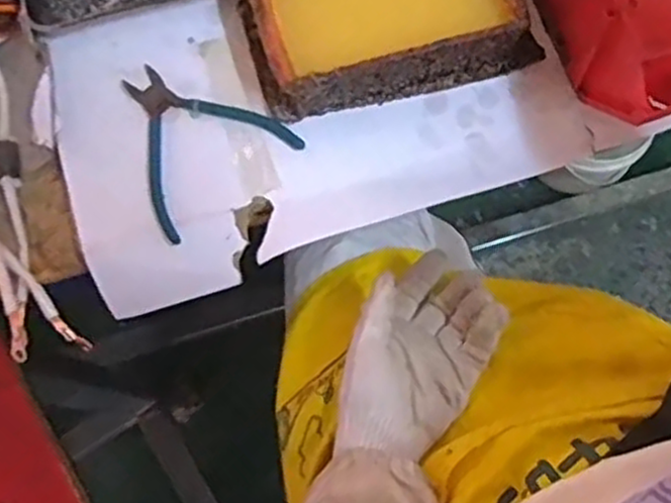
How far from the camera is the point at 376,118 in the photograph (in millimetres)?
600

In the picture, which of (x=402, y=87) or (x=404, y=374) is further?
(x=402, y=87)

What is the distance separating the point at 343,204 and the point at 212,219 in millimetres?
102

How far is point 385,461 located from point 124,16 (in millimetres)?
414

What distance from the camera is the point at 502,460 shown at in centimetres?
46.7

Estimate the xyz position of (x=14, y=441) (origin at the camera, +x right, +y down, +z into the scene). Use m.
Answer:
(-0.246, 0.145, 0.641)

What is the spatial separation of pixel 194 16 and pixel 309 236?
0.223 meters

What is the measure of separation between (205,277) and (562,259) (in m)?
0.911

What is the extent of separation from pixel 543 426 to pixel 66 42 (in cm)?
47.6

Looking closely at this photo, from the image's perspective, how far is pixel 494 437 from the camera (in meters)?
0.475

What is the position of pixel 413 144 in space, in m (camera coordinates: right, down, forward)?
(0.064, -0.086, 0.587)

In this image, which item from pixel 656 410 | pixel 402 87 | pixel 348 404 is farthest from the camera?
pixel 402 87

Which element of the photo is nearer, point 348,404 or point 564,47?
point 348,404

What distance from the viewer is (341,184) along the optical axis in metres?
0.586

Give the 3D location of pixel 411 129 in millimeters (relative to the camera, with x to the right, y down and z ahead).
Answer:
(63, -99, 593)

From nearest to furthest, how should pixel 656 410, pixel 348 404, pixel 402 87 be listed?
1. pixel 656 410
2. pixel 348 404
3. pixel 402 87

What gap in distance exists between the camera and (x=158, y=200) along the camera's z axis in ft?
1.962

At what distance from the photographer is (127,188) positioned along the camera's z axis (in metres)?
0.601

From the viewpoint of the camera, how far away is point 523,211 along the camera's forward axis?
4.015 feet

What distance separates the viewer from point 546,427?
0.464 m

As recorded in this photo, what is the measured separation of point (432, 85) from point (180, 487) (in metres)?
0.708

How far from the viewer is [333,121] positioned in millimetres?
599

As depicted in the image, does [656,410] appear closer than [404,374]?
Yes
